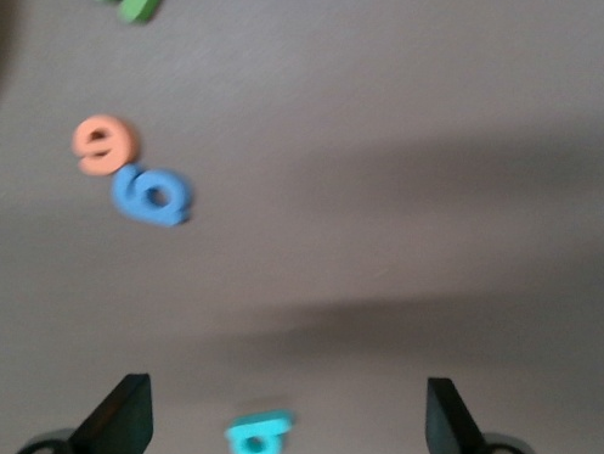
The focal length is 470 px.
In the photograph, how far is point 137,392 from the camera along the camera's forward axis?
14.3 cm

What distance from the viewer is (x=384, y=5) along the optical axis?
189 mm

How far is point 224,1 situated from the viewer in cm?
19.9

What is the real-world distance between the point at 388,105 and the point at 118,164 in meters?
0.124

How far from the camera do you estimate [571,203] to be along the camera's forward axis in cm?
19.8

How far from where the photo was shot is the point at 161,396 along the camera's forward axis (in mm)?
255

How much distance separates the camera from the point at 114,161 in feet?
0.709

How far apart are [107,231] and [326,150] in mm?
115

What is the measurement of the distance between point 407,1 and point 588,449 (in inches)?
8.97

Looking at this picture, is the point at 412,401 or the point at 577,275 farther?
the point at 412,401

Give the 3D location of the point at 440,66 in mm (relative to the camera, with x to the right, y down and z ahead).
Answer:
(58, -67, 192)

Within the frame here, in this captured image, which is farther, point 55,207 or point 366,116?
point 55,207

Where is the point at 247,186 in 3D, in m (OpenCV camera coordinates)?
(-0.025, -0.019, 0.218)

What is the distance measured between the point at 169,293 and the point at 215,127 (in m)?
0.086

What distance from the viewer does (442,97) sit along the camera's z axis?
195 millimetres

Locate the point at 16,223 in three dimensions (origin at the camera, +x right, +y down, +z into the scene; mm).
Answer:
(-143, -2, 241)

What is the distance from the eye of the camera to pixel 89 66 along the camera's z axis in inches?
8.45

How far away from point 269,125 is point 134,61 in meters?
0.067

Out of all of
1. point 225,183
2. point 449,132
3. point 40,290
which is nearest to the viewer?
point 449,132

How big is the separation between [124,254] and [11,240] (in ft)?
0.199

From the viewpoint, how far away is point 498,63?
0.618 feet

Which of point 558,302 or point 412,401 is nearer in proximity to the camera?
point 558,302

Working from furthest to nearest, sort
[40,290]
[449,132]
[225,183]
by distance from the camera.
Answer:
[40,290] → [225,183] → [449,132]
